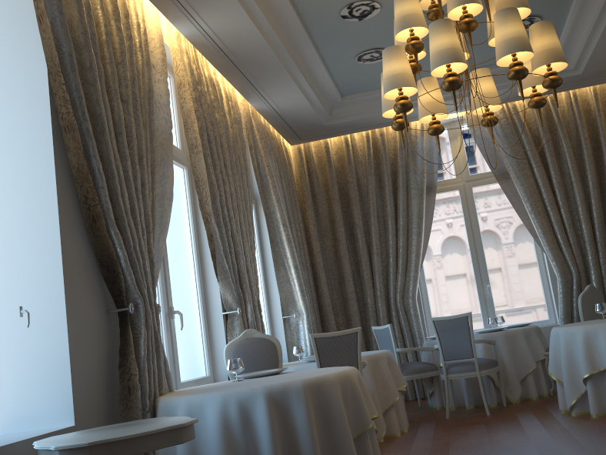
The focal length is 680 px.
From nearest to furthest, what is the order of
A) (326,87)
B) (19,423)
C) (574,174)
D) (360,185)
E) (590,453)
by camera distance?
(19,423) → (590,453) → (326,87) → (574,174) → (360,185)

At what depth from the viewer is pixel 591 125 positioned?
993 cm

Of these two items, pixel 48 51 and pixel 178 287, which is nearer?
pixel 48 51

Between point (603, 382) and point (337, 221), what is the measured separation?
4.83 m

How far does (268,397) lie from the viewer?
4.17 meters

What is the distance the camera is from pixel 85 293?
4416 millimetres

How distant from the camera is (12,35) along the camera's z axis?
4503 mm

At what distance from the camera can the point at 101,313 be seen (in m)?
4.57

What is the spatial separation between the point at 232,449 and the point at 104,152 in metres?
2.11

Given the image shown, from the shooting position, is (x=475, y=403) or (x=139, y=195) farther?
(x=475, y=403)

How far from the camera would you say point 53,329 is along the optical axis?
164 inches

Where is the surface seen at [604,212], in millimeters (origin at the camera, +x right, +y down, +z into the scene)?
(4332, -221, 9742)

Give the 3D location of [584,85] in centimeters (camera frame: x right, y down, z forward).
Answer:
(404, -204, 974)

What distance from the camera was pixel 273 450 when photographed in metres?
4.05

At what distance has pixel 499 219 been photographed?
54.3 feet

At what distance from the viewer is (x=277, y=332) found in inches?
363

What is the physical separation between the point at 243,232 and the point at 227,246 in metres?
0.48

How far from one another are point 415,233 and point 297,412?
20.0ft

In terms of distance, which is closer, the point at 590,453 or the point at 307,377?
the point at 307,377

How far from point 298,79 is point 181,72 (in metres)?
1.94

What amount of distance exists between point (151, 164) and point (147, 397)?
1916 millimetres

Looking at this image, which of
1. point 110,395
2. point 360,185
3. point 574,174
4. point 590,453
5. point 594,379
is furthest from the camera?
point 360,185

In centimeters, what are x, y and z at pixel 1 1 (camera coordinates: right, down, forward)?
(-202, -151, 456)
